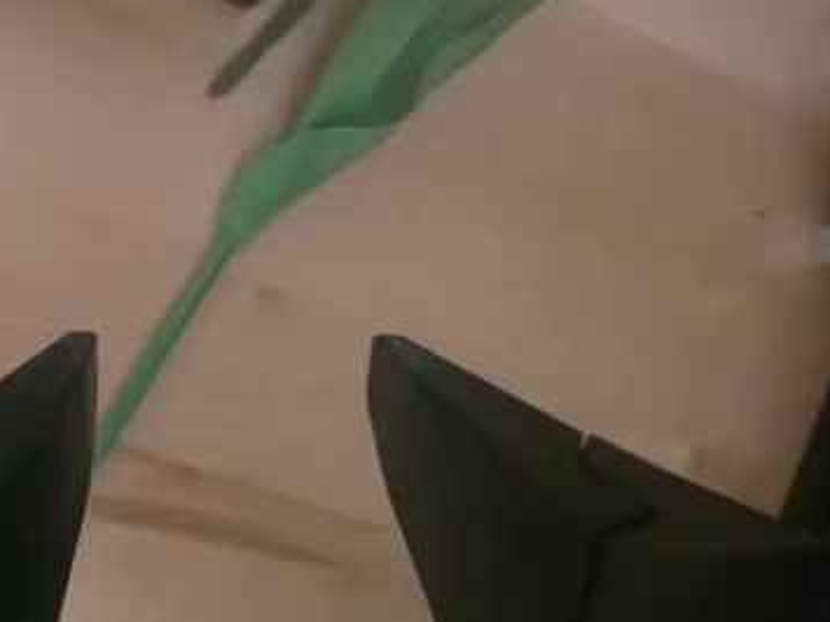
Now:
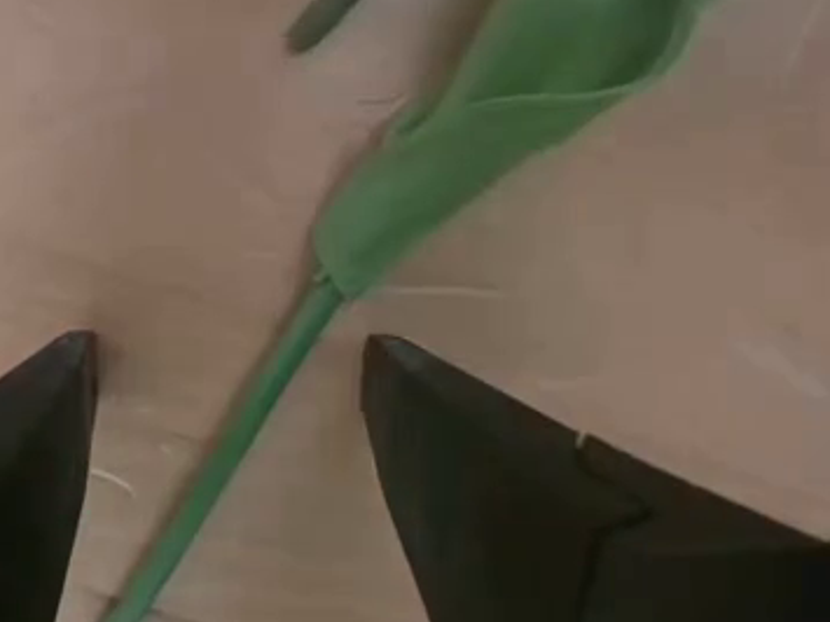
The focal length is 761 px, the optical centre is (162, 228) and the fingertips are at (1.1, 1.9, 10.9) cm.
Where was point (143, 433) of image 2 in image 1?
[112, 323]
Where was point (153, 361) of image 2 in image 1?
[120, 279]
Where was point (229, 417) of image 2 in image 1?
[167, 317]
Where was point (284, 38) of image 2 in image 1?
[205, 89]
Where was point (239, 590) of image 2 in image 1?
[173, 429]
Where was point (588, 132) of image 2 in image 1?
[380, 150]
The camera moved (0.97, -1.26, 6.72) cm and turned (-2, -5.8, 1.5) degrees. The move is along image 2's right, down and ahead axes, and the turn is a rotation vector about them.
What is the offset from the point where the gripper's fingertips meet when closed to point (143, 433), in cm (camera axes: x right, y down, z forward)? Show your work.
Match in image 1: (112, 323)
Lens distortion: small
Corrected for the turn = (112, 323) rotated by (2, 5.8, -1.5) degrees = (191, 296)
Shift in y = 296 - 433 = -137 px
Pixels from centre = 296 - 228 = 68 px
Depth = (focal length * move down - pixels from centre * move ahead) / shift = (761 * (-1.26) - 68 * 6.72) / (-137) = (-958.86 - 456.96) / (-137) = -1415.82 / (-137) = 10.3 cm
Right of the camera = (x - centre x) * depth / focal length = (143 - 162) * 10.3 / 761 = -0.3 cm
Down from the camera = (y - centre y) * depth / focal length = (433 - 228) * 10.3 / 761 = 2.8 cm
Offset = (right, down, depth) - fingertips = (-0.3, 2.8, 10.3) - (1.1, 1.9, 10.9) = (-1.4, 0.9, -0.6) cm
Would closing now pinch that exact spot? yes
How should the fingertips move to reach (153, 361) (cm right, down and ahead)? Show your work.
Match in image 1: (120, 279)
Lens distortion: small
Corrected for the turn = (120, 279) rotated by (2, 5.8, -1.5) degrees = (198, 252)
Shift in y = 252 - 361 = -109 px
Pixels from centre = 252 - 228 = 24 px
Depth = (focal length * move down - pixels from centre * move ahead) / shift = (761 * (-1.26) - 24 * 6.72) / (-109) = (-958.86 - 161.28) / (-109) = -1120.14 / (-109) = 10.3 cm
Right of the camera = (x - centre x) * depth / focal length = (153 - 162) * 10.3 / 761 = -0.1 cm
Down from the camera = (y - centre y) * depth / focal length = (361 - 228) * 10.3 / 761 = 1.8 cm
Offset = (right, down, depth) - fingertips = (-0.1, 1.8, 10.3) - (1.1, 1.9, 10.9) = (-1.2, -0.1, -0.6) cm
Would closing now pinch that exact spot? yes
